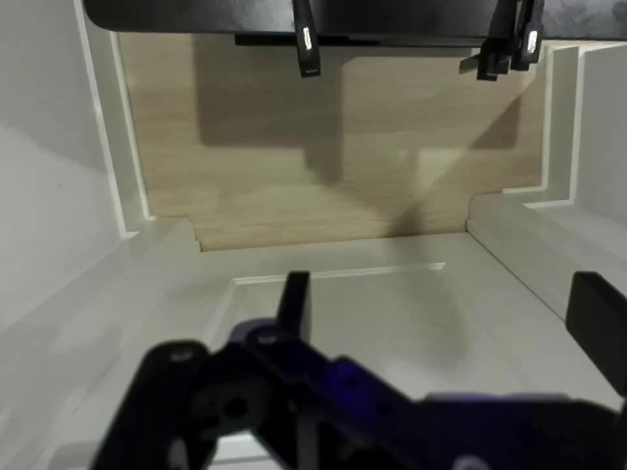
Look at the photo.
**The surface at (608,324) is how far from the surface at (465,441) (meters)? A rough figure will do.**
0.08m

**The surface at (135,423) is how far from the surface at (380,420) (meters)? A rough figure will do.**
0.04m

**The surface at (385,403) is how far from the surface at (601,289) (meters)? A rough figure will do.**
0.09m

